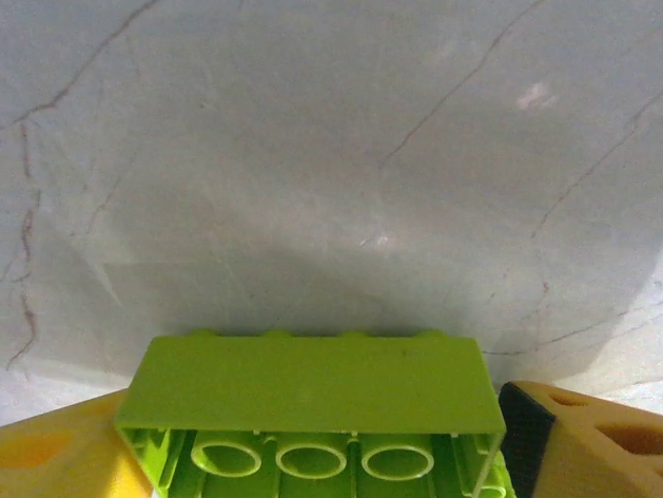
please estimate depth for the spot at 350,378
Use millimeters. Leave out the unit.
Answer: 71
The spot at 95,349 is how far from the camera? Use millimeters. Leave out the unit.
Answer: 92
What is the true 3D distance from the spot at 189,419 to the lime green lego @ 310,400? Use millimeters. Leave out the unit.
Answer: 20
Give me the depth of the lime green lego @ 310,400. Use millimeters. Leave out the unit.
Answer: 68
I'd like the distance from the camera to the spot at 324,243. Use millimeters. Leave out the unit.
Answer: 73
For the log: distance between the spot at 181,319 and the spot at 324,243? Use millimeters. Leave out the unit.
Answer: 36
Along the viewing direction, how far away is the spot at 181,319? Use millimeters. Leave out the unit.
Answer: 85
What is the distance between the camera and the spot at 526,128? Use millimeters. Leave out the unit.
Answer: 60
